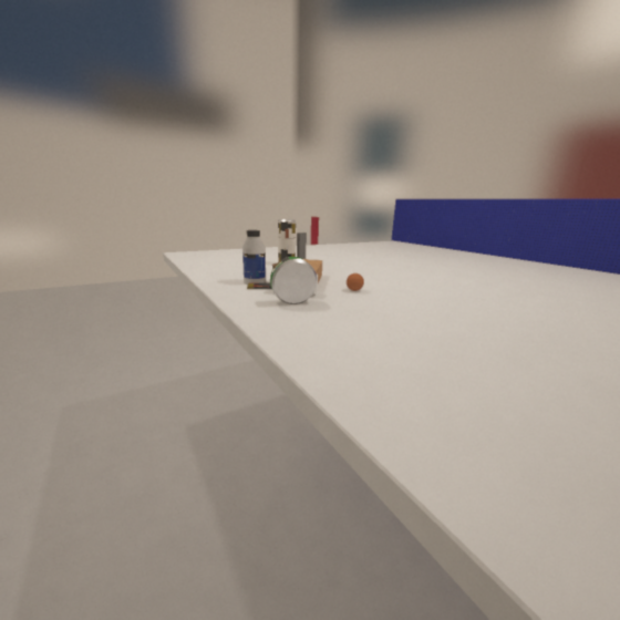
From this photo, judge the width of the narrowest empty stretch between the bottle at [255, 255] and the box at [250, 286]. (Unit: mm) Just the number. 8
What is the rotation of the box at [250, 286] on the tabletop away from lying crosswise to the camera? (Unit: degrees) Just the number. 6
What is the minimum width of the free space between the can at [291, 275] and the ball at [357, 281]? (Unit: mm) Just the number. 98
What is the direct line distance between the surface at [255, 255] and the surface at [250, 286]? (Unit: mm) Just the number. 72
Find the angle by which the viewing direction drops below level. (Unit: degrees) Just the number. 19
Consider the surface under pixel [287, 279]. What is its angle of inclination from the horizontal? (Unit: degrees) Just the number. 90
